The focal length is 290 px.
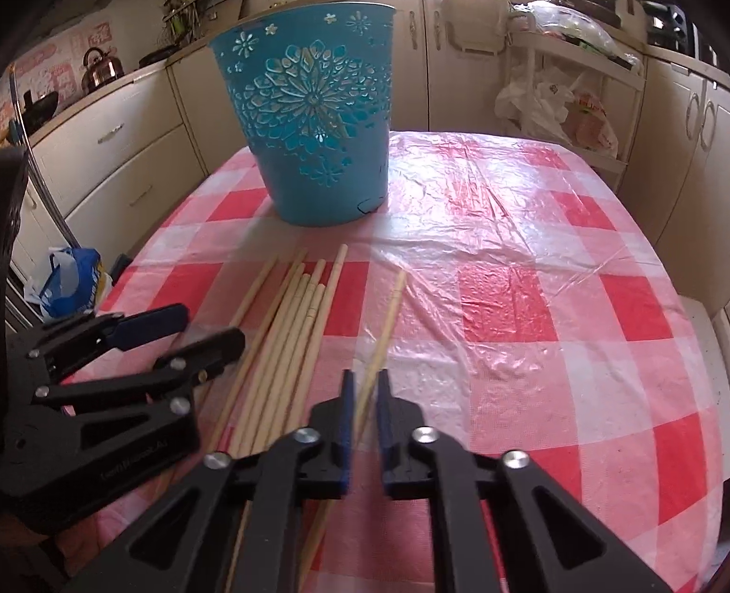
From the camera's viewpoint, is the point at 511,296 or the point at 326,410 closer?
the point at 326,410

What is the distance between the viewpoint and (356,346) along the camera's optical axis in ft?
0.479

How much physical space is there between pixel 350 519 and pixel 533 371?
0.357 feet

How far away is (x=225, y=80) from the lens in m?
0.135

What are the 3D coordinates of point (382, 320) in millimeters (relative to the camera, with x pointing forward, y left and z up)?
(154, -10, -13)

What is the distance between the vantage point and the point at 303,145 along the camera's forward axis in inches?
6.40

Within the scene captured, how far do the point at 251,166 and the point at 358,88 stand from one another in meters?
0.230

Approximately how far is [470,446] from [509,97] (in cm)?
78.6

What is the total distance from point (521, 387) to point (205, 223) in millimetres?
286

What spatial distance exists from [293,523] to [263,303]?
0.140 metres

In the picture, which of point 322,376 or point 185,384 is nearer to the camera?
point 185,384

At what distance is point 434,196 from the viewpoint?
0.230 meters

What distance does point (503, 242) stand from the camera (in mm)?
185

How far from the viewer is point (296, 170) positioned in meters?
0.179

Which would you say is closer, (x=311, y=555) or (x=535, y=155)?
(x=311, y=555)

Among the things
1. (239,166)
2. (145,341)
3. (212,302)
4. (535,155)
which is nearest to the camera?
(145,341)

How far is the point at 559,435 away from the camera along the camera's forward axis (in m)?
0.099

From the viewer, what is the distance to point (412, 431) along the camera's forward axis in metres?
0.079

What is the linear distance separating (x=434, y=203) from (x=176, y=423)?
0.732ft

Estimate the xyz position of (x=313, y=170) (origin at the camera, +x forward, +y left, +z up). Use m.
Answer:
(0.178, 0.034, 0.084)

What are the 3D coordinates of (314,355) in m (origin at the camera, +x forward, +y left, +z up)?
(0.144, 0.026, -0.030)

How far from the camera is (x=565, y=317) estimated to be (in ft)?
0.462

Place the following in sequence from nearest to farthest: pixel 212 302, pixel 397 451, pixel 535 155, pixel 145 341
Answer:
pixel 397 451
pixel 145 341
pixel 212 302
pixel 535 155
